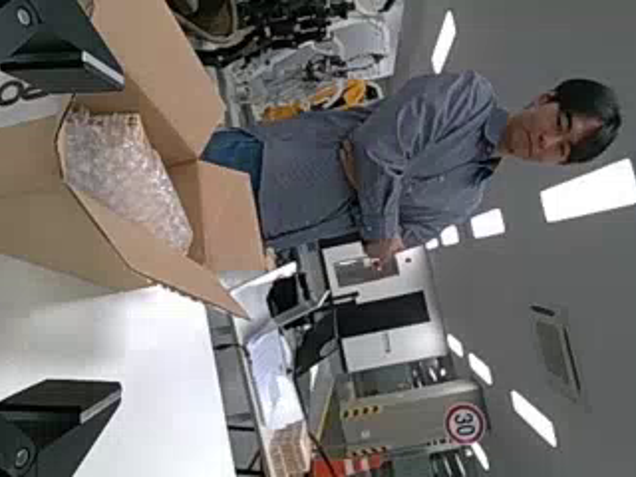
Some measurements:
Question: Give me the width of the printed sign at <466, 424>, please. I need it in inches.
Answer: 17.3 in

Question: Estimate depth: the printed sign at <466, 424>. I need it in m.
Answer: 4.623 m

